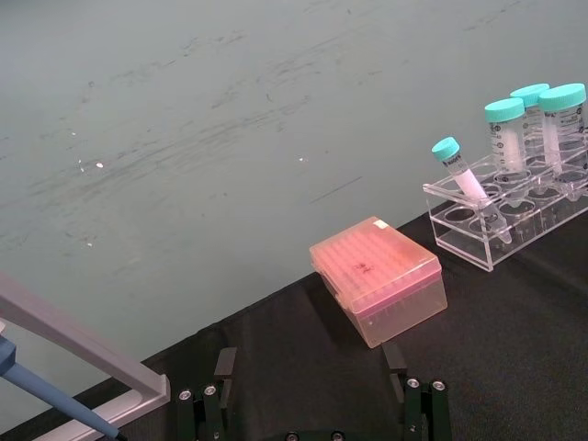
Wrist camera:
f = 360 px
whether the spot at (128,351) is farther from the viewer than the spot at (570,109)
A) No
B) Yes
B)
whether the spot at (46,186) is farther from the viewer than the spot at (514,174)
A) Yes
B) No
A)
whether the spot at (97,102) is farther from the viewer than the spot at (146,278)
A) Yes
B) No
B)
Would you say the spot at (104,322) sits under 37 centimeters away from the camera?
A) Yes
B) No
B)
